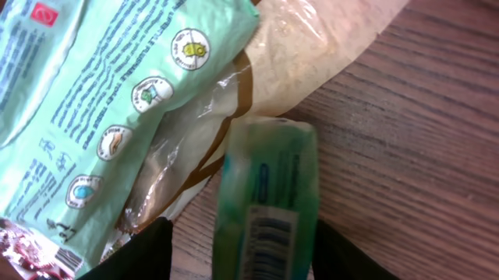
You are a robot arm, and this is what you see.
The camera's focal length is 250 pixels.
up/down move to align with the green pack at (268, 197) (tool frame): 2.1 cm up
